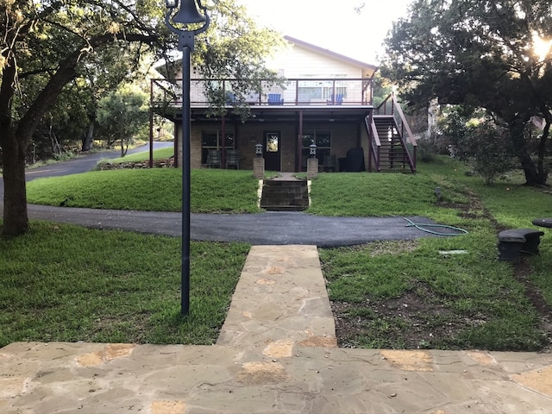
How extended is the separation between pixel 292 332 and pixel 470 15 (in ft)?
43.5

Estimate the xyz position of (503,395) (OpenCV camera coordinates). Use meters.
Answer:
(1.55, 1.29, 2.83)

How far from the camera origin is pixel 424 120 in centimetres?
2545

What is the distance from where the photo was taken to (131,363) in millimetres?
3307

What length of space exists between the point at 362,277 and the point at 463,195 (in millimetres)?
8808

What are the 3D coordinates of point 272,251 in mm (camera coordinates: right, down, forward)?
(-51, 745, 6945)

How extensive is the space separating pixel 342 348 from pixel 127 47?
27.0 ft

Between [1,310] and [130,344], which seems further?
[1,310]

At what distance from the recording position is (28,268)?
5930 millimetres

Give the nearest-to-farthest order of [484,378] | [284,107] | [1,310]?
[484,378]
[1,310]
[284,107]

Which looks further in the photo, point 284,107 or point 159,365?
point 284,107

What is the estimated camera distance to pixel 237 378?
3074 millimetres

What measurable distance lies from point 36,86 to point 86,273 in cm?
698

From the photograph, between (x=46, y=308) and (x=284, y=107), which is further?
(x=284, y=107)

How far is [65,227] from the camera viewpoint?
845 centimetres

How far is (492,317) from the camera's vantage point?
4.28m

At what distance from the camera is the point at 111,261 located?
6.22m

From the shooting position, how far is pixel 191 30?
13.3 ft

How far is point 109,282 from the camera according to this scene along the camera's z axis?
5.41 m

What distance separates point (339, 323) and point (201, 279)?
212cm

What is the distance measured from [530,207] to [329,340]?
380 inches

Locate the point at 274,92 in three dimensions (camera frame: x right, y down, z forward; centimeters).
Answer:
(-5, -475, 1720)

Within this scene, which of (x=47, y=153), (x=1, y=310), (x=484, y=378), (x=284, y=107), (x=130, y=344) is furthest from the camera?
(x=47, y=153)
